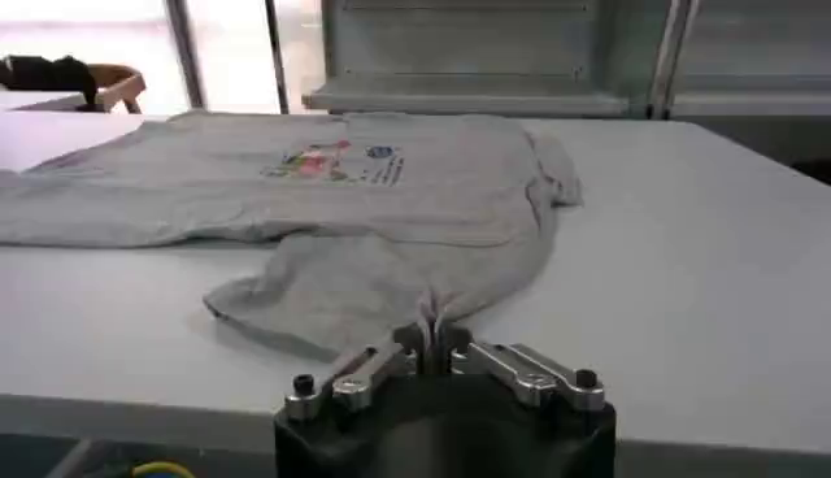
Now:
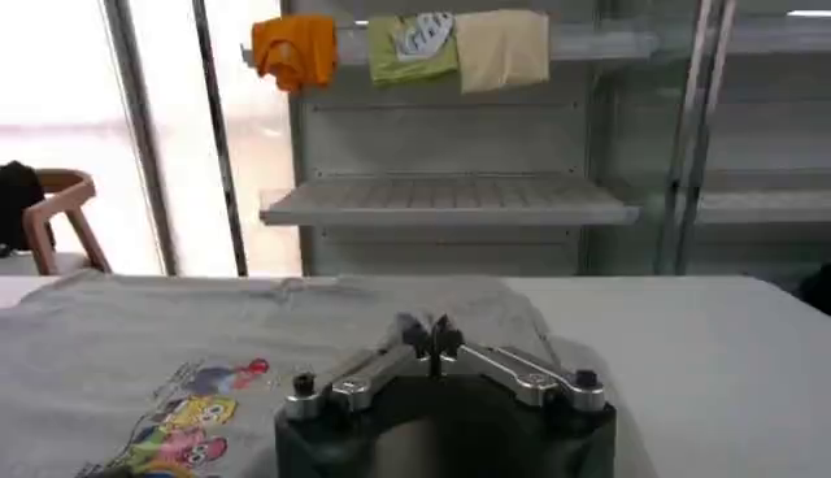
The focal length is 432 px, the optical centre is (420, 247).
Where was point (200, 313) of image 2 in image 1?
[294, 127]
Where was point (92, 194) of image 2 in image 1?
[143, 87]
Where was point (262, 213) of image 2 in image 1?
[305, 97]
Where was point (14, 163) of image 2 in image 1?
[68, 57]
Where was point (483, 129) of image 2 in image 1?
[498, 31]
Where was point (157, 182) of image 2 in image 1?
[196, 79]
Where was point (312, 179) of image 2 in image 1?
[341, 75]
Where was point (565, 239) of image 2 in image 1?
hidden
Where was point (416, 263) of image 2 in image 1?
hidden
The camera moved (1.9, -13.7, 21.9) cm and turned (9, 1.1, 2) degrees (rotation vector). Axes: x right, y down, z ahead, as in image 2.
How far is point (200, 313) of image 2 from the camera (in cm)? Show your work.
Match in image 1: (294, 127)
Lens distortion: small
Without the rotation = (294, 127) rotated by (-9, -1.1, -2) degrees = (286, 202)
Shift in y = 202 - 313 = -111 px
Pixels from centre = 202 - 247 = -45 px
Depth = (focal length * move down - pixels from centre * move ahead) / shift = (432 * (-13.7) - (-45) * 21.9) / (-111) = (-5918.4 - (-985.5)) / (-111) = -4932.9 / (-111) = 44.4 cm
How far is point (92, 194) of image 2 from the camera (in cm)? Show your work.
Match in image 1: (143, 87)
Lens distortion: small
Without the rotation = (143, 87) rotated by (-9, -1.1, -2) degrees = (139, 168)
Shift in x = 139 - 92 = 47 px
Pixels from centre = 139 - 420 = -281 px
Depth = (focal length * move right - pixels from centre * move ahead) / shift = (432 * 1.9 - (-281) * 21.9) / 47 = (820.8 - (-6153.9)) / 47 = 6974.7 / 47 = 148.4 cm
